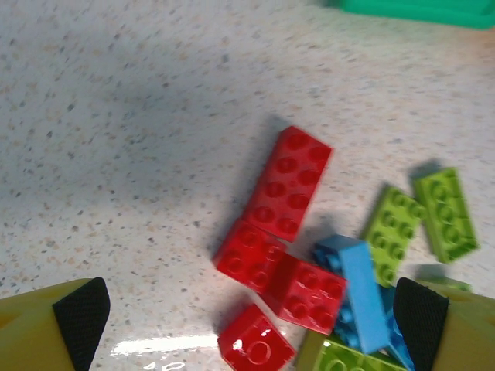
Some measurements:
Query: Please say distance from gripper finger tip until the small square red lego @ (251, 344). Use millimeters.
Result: Roughly 90 mm.
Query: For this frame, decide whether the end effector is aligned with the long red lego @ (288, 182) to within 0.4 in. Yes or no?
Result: no
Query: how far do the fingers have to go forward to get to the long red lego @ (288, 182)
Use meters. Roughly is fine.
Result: 0.09 m forward.
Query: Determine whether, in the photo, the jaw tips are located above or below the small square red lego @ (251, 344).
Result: The jaw tips appear above the small square red lego @ (251, 344) in the photo.
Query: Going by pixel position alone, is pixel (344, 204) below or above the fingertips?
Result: In the photo, pixel (344, 204) is above the fingertips.
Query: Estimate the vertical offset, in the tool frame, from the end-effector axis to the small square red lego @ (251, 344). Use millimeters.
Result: The gripper's vertical error to the small square red lego @ (251, 344), expressed in its own frame, is 81 mm down.
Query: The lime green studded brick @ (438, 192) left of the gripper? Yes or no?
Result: no
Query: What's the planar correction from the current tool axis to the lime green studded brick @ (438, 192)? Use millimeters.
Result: It's 137 mm to the right and 32 mm down in the gripper's frame.
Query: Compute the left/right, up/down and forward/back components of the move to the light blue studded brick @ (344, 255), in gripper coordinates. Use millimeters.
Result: Using the gripper's own axes, the move from the fingertips to the light blue studded brick @ (344, 255) is 53 mm to the right, 41 mm down and 68 mm forward.
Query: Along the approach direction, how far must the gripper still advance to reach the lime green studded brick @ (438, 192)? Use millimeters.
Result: 127 mm or so.
